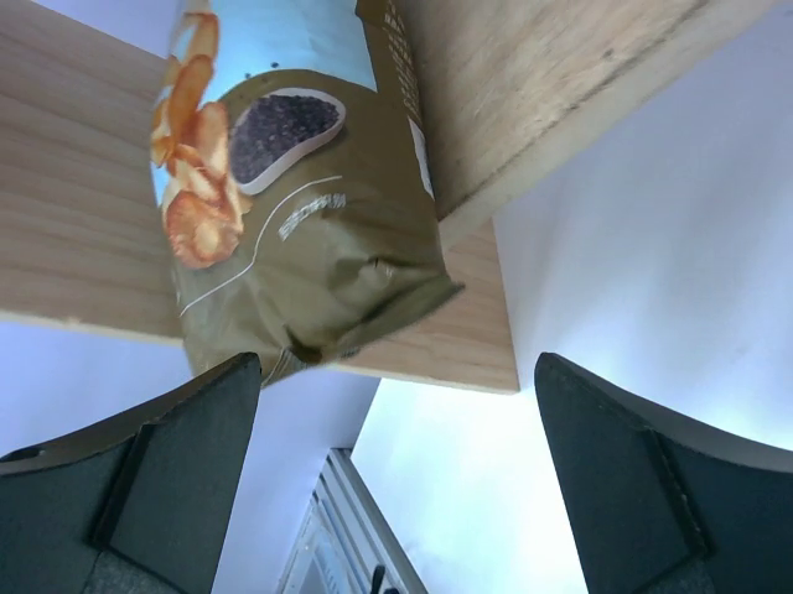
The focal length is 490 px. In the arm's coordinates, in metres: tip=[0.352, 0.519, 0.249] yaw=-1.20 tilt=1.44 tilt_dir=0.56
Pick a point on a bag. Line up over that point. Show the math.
Bag: at (293, 191)
Going straight down, the gripper lands at: (743, 441)
Gap right in the image ≈ -0.001 m
Gap up in the image ≈ 0.052 m
Image right, in the arm's axes = (cos(yaw), sin(yaw)) = (cos(-1.20), sin(-1.20)) = (0.362, -0.932)
Image up, in the arm's axes = (-sin(yaw), cos(yaw)) = (0.932, 0.362)
Move = gap right × image right + gap up × image up = -0.001 × (0.362, -0.932) + 0.052 × (0.932, 0.362) = (0.048, 0.020) m
Target = tip + move = (0.352, 0.519) + (0.048, 0.020) = (0.400, 0.539) m
Length of the move = √(0.048² + 0.020²) = 0.052 m
Lined up before moving (within 0.02 m)? 0.052 ≥ 0.02, so no
